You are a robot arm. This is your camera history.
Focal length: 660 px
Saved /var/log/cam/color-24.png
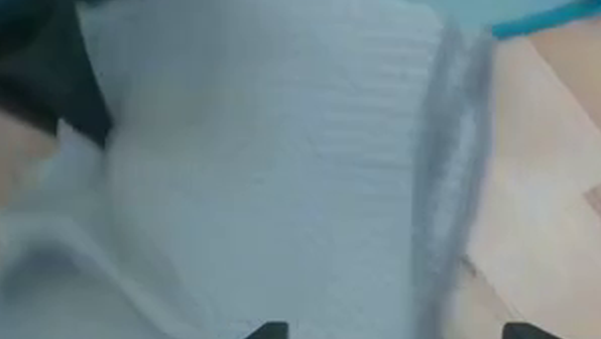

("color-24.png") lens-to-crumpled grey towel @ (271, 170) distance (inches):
10.0
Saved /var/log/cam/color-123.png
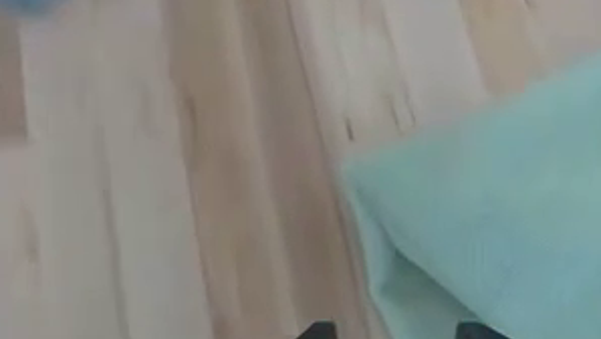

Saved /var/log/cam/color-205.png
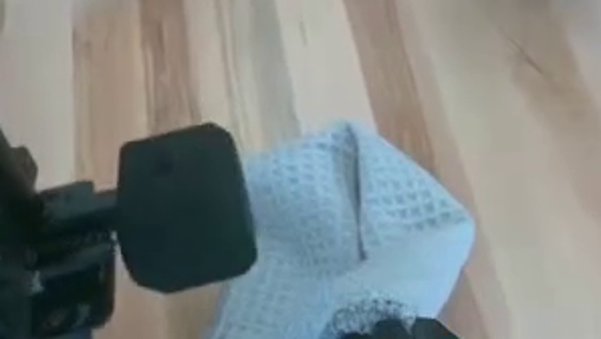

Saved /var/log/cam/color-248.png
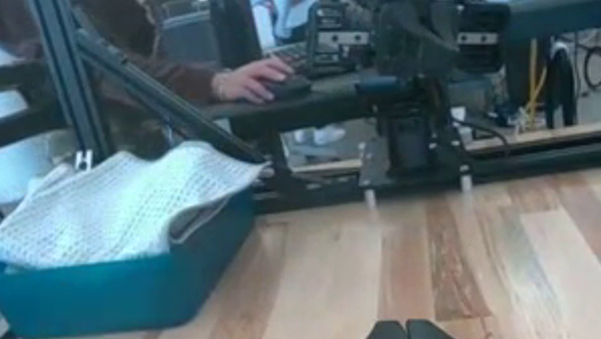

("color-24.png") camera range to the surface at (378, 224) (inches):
9.5
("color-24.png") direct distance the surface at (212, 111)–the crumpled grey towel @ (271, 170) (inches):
1.4
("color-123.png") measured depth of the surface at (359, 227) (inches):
13.7
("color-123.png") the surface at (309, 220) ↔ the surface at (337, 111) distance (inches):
2.6
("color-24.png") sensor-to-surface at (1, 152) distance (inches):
12.1
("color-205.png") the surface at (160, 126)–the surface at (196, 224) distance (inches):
8.1
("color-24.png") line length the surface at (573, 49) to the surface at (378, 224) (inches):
4.4
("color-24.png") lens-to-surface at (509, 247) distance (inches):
9.7
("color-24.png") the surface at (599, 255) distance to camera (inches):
9.4
